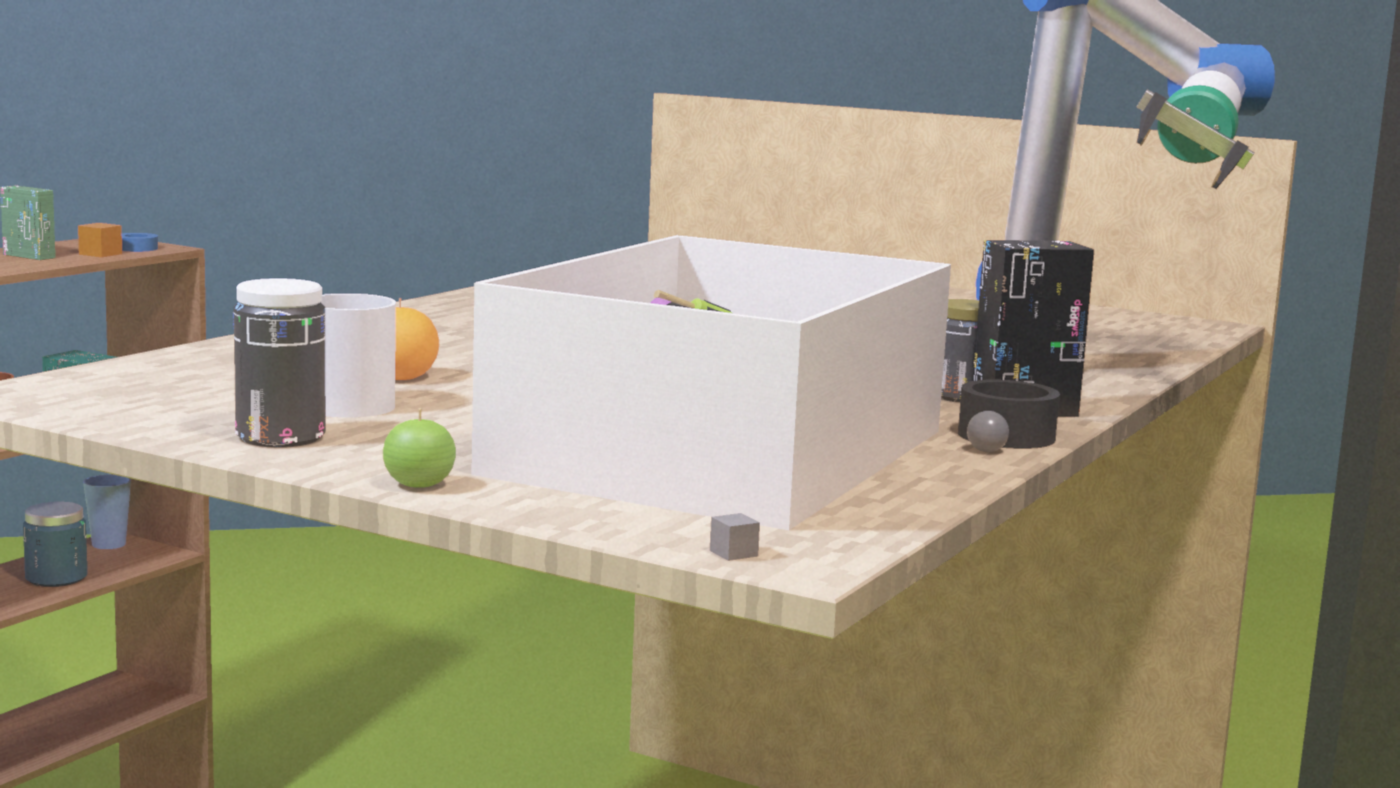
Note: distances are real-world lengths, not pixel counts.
How far are the spot at pixel 893,154 and the spot at pixel 451,358 from each other? Reply in plain English.
Answer: About 96cm apart.
Which of these two is further from the camera: the jar near 280,363, the spot at pixel 893,154? Reply in plain English.
Answer: Farther: the spot at pixel 893,154
Distance from the block near 734,536 to the box near 1035,315? Reply in plain English.
Answer: Roughly 62cm.
which one closer to camera, the block near 734,536 or the box near 1035,315? Reply in plain English.
Answer: The block is the nearer one.
the depth at the spot at pixel 776,491? Reply in plain English.
Answer: Approximately 144cm.
Could you figure out which of the spot at pixel 155,368 and the spot at pixel 697,504 is farther away? Reply in plain English.
Answer: It's the spot at pixel 155,368.
